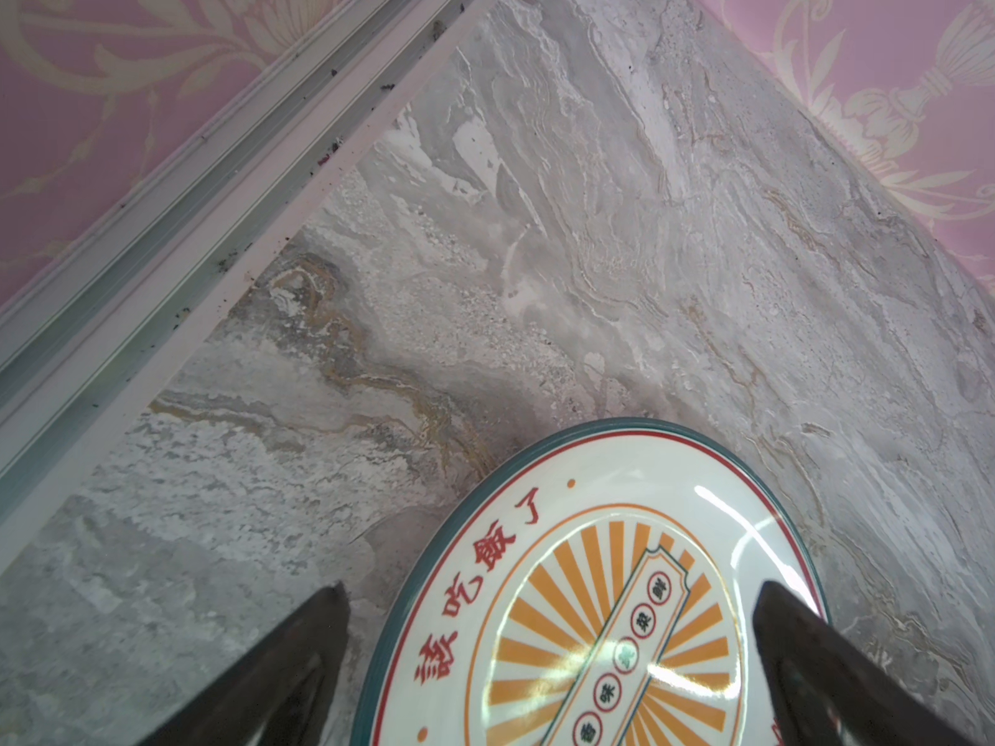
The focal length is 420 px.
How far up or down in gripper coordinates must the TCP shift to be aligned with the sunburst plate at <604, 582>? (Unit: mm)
It's 67 mm down.
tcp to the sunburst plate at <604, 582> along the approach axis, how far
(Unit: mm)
Still 57 mm.
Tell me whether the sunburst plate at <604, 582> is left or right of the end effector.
I'm going with right.
